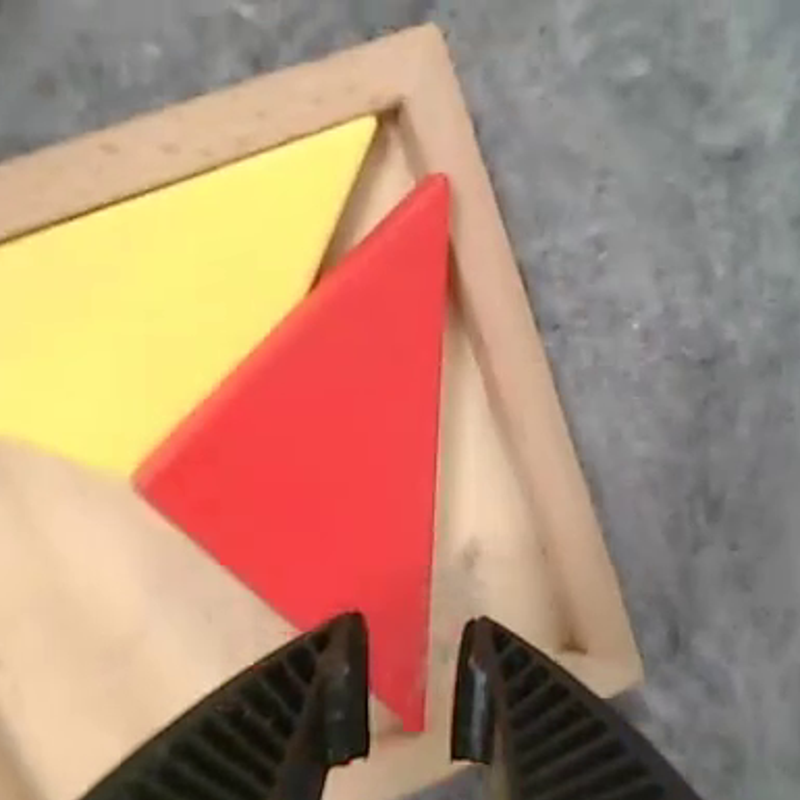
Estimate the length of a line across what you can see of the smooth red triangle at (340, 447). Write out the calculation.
Real size: about 4.6 cm
Edge pixels: (165, 438), (439, 453)
Apparent size = sqrt((439 - 165)^2 + (453 - 438)^2) = 274 px
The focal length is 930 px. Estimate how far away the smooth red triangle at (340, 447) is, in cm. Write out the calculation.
Depth = focal length * real size / apparent size = 930 * 4.6 / 274 = 15.6 cm
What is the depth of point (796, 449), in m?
0.194
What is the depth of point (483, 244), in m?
0.160
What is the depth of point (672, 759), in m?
0.198
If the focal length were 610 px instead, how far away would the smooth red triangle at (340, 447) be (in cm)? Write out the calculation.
Depth = focal length * real size / apparent size = 610 * 4.6 / 274 = 10.2 cm
